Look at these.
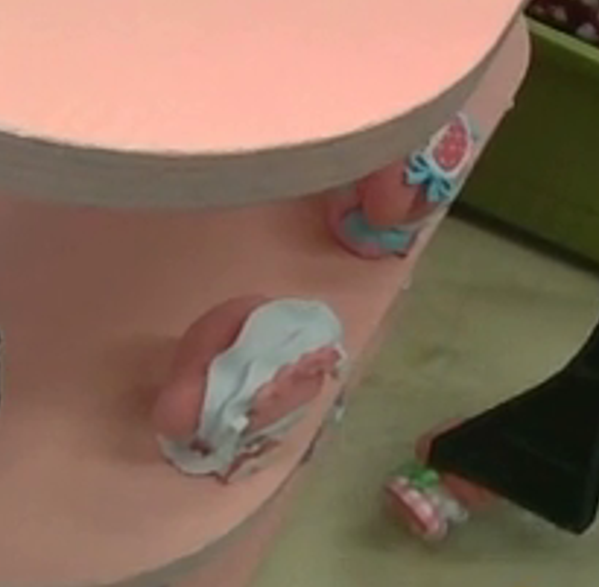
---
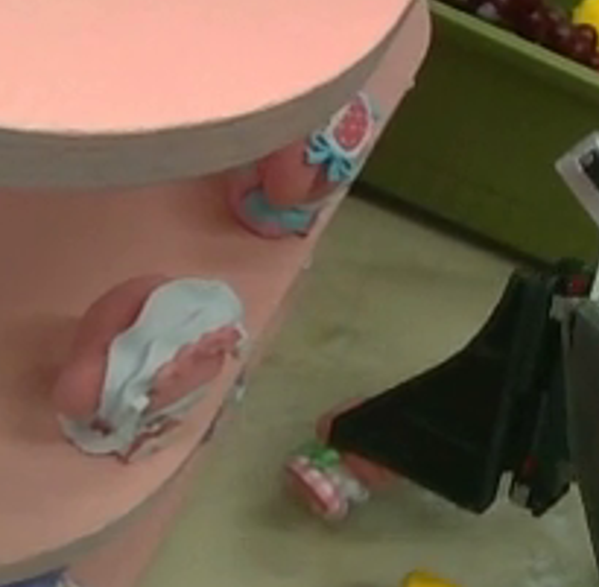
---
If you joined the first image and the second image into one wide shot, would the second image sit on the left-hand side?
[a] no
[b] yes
a
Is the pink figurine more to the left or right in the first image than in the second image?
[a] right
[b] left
a
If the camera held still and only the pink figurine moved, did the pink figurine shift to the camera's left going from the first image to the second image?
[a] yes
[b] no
a
